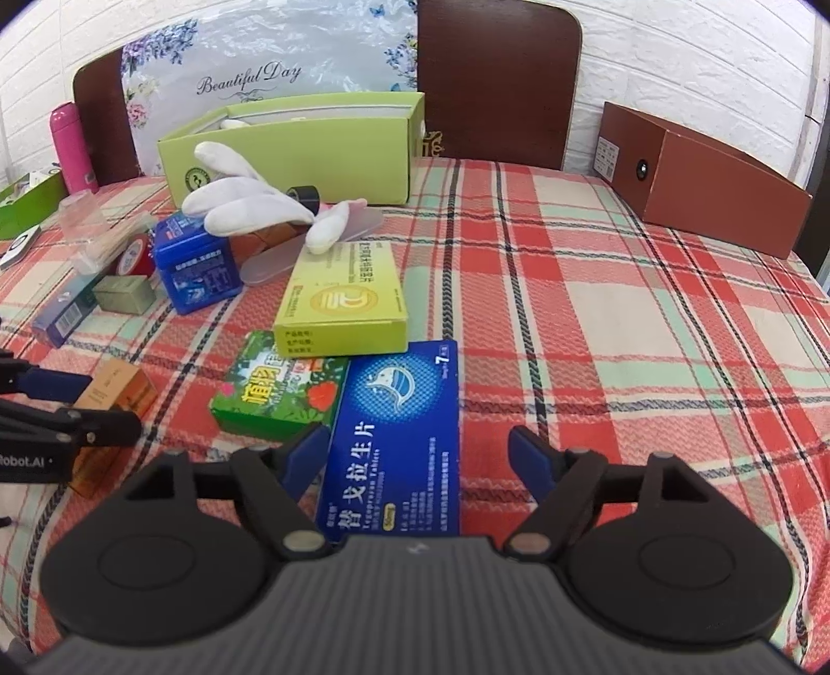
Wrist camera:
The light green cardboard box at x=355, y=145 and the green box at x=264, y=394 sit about 9.7 inches from each other.
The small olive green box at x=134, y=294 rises 0.9 inches from the table.
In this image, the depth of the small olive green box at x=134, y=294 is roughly 9.0 inches.
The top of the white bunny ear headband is 3.8 inches above the table.
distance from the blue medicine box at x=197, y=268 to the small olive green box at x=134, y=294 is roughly 2.5 inches
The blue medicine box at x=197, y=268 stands 2.2 inches high.
